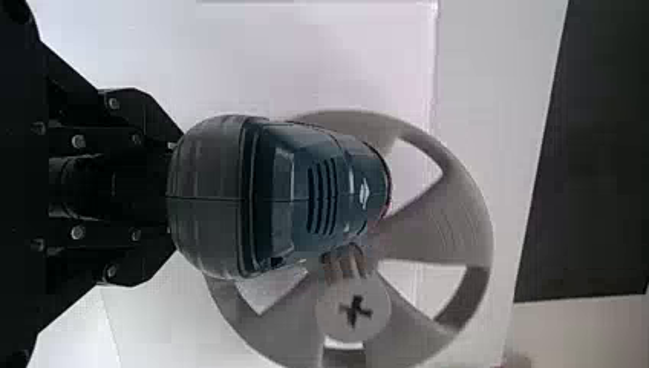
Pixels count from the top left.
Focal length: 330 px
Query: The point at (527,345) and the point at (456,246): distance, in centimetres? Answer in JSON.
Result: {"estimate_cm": 137.8}
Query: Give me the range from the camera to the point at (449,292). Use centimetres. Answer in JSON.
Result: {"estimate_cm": 111.3}
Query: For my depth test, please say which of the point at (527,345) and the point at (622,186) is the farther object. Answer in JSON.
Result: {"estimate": "point at (527,345)"}
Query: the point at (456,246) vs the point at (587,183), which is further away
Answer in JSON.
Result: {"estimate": "point at (587,183)"}
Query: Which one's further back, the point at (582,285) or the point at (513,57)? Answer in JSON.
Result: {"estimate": "point at (582,285)"}
